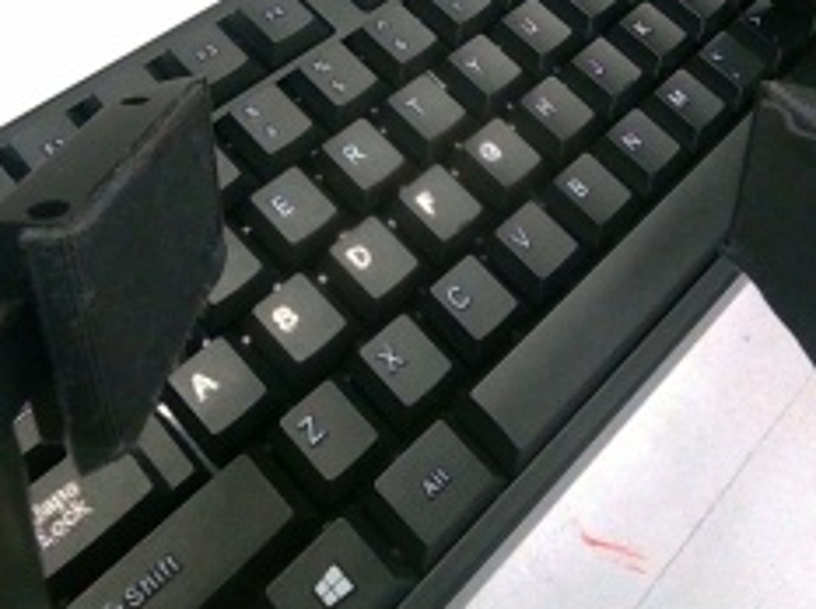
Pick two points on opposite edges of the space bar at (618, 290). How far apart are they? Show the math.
True size ≈ 1.6 cm
Edges: (595, 269), (654, 324)
Apparent size = √((654 − 595)² + (324 − 269)²) = 81 px
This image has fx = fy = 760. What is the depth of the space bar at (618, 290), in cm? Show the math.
Depth = focal length × true size ÷ apparent size = 760 × 1.6 ÷ 81 = 15.0 cm
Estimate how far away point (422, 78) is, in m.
0.172
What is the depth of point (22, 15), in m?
0.190
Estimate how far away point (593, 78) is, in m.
0.179
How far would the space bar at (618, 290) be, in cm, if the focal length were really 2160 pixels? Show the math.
Depth = focal length × true size ÷ apparent size = 2160 × 1.6 ÷ 81 = 42.7 cm
